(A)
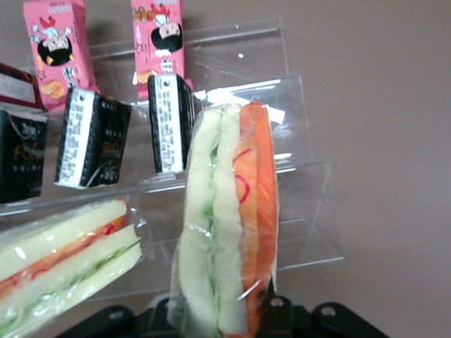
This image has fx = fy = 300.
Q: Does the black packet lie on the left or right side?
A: left
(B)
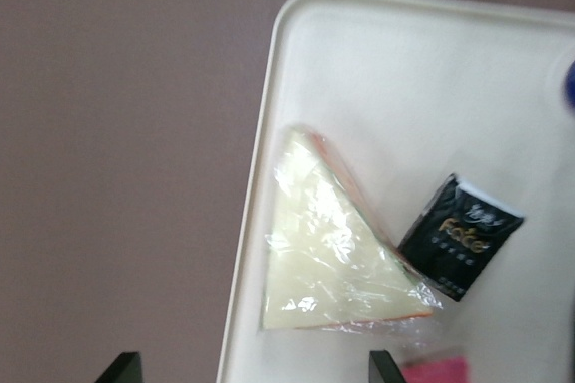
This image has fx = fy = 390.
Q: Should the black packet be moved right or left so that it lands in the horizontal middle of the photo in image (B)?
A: left
